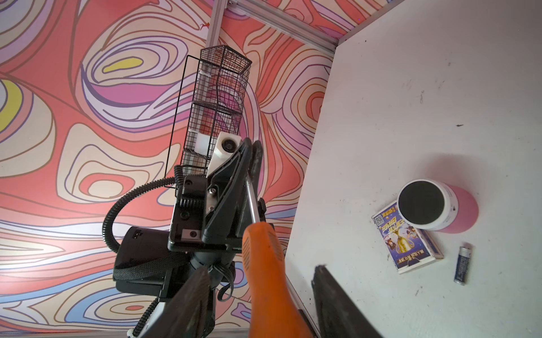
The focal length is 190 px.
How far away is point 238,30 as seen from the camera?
0.57m

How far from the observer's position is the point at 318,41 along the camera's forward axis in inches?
24.46

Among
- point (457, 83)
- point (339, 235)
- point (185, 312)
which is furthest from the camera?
point (339, 235)

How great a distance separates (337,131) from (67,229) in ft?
2.58

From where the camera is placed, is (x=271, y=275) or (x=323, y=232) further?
(x=323, y=232)

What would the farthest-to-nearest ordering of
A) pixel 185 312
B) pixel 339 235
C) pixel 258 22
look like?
pixel 258 22 → pixel 339 235 → pixel 185 312

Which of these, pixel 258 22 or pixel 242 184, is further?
pixel 258 22

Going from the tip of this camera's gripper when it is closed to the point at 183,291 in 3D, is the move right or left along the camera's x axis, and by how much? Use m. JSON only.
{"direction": "left", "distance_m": 0.029}

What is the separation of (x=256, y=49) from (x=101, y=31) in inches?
16.18

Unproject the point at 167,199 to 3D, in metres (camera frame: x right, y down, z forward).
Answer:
(-0.288, 0.089, 0.585)

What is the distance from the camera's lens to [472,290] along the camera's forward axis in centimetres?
22.4

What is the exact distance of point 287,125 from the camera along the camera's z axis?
65.7 centimetres

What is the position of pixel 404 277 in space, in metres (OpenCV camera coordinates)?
(0.223, 0.158, 0.293)

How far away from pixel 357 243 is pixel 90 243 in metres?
0.71

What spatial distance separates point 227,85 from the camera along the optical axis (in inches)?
21.63

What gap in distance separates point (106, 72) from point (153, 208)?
1.219ft

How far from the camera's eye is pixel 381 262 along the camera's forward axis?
331mm

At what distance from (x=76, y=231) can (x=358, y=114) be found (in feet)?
2.66

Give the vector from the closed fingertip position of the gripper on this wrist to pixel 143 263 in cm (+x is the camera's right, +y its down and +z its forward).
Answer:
(-12.0, 4.1, 10.2)

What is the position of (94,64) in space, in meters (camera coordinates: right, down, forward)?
(-0.431, -0.254, 0.491)

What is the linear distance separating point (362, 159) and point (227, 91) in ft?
1.30

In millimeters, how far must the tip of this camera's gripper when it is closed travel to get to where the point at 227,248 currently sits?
82

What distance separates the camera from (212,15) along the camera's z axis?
0.53 m

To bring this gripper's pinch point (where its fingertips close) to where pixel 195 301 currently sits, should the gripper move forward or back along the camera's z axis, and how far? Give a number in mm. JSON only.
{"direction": "back", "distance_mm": 25}

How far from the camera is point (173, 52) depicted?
1.747 ft

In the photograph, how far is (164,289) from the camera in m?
0.20

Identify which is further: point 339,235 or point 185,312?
point 339,235
